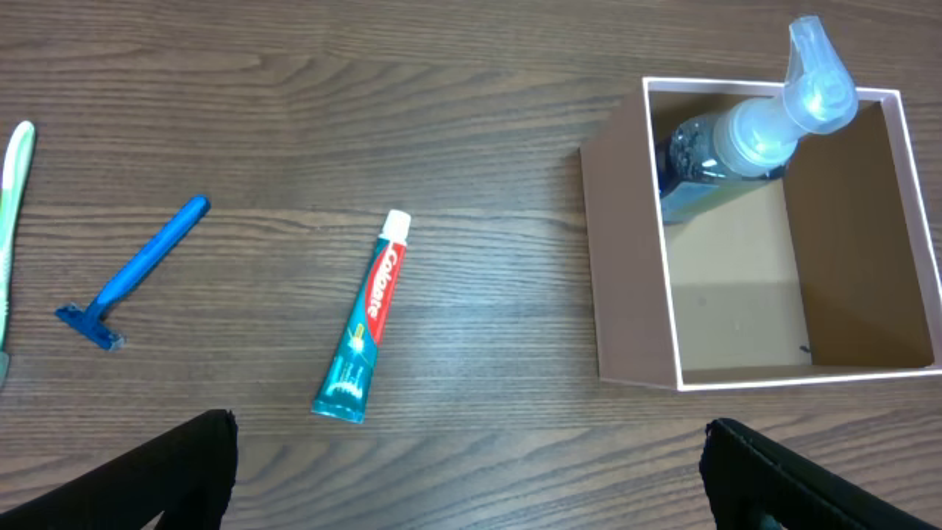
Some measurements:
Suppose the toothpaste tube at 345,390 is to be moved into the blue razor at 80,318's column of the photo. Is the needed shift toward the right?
no
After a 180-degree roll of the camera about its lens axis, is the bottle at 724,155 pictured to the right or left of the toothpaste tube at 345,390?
left
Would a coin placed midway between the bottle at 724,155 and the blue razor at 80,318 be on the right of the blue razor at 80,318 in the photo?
yes
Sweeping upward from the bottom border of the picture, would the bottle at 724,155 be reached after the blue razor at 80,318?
yes
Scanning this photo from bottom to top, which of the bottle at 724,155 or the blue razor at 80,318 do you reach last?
the bottle
